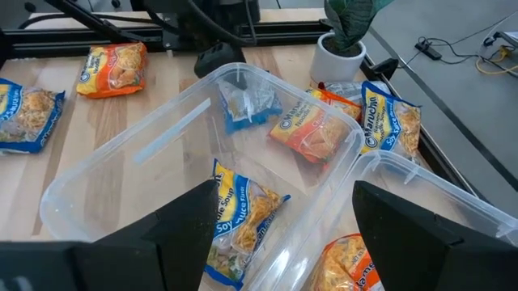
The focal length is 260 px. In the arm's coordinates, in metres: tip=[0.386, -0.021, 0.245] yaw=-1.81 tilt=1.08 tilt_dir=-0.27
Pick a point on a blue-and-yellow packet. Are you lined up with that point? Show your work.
Blue-and-yellow packet: at (244, 218)
Spot straight below the gripper: (267, 268)
Error right in the image ≈ -0.019 m
Error up in the image ≈ 0.071 m
Image right, in the arm's axes = (cos(yaw), sin(yaw)) = (cos(-1.81), sin(-1.81)) = (-0.237, -0.972)
Image up, in the arm's axes = (-sin(yaw), cos(yaw)) = (0.972, -0.237)
Move = error right · image right + error up · image up = -0.019 · (-0.237, -0.972) + 0.071 · (0.972, -0.237) = (0.074, 0.002) m
Goal = tip + move = (0.386, -0.021) + (0.074, 0.002) = (0.460, -0.019) m
Length of the move = √(0.074² + 0.002²) = 0.074 m
Lined up (within 0.02 m)? 0.074 ≥ 0.02, so no
